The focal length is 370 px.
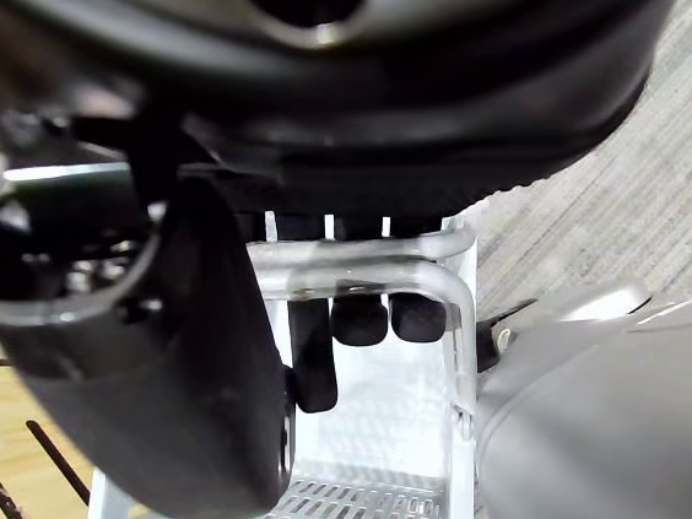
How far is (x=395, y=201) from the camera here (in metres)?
0.069

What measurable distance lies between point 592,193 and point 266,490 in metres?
0.670

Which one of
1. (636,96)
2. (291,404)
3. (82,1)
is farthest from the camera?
(291,404)

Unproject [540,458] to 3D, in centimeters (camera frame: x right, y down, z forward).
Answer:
(8.4, 8.6, 15.2)

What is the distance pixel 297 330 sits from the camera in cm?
11.0

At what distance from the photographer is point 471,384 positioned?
0.380 ft

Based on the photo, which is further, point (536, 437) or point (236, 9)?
point (536, 437)

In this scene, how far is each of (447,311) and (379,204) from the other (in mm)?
37

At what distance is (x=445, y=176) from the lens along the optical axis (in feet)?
0.201

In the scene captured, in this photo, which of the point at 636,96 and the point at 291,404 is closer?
the point at 636,96

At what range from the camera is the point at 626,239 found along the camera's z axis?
0.559 m

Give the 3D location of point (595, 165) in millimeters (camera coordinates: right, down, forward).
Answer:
(406, -154, 583)

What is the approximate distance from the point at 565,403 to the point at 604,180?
1.770 ft

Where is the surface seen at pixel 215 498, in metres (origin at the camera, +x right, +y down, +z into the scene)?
(-0.025, 0.046, 0.072)

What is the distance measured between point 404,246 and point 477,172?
28mm

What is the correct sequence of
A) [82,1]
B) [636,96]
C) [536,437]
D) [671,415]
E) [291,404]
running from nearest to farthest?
1. [82,1]
2. [636,96]
3. [291,404]
4. [671,415]
5. [536,437]

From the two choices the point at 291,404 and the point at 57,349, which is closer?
the point at 57,349

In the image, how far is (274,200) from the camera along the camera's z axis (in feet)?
0.228

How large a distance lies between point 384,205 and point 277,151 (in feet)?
0.080

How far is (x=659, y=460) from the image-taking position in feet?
0.380

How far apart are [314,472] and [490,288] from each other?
0.406 m

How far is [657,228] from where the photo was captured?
549mm

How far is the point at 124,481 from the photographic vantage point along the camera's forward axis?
6.4cm
